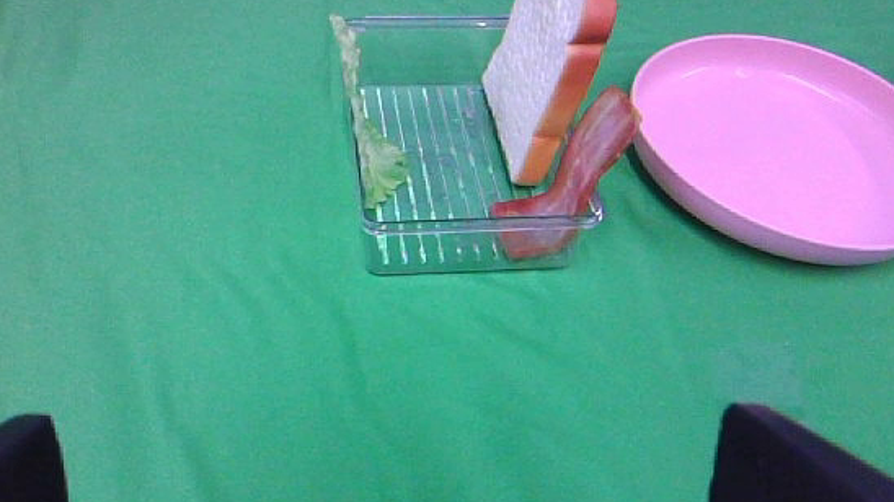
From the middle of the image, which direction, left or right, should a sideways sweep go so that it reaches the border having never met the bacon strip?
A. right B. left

B

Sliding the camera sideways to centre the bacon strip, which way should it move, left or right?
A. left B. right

B

